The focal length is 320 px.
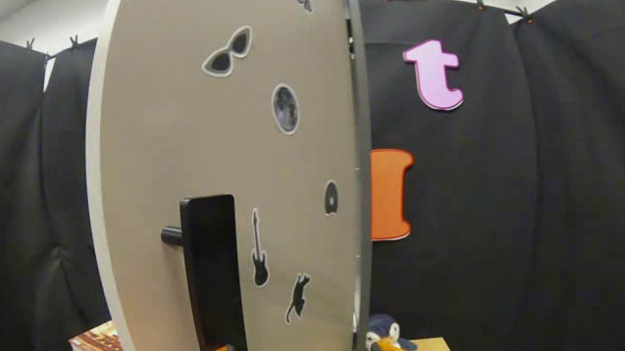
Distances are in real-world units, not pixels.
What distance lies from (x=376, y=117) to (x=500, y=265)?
0.636 metres

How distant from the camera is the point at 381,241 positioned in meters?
0.910

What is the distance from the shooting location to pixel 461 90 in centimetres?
86.7

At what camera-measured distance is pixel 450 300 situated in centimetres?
85.6

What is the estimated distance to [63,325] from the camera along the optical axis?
82.1cm

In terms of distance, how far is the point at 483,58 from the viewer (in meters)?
0.848

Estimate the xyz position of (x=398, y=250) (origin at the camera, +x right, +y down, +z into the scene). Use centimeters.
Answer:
(25.6, 24.7, 89.5)

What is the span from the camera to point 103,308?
2.991 ft

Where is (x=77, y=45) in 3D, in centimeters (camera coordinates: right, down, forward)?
(-98.2, -69.2, 99.1)

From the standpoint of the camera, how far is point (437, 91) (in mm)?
888

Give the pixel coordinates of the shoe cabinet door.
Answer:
[215, 175]

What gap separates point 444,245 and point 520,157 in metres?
0.387

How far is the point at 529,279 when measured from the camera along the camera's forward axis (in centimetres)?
79.6

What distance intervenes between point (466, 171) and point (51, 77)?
1.652m

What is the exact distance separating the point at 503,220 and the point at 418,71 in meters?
0.568
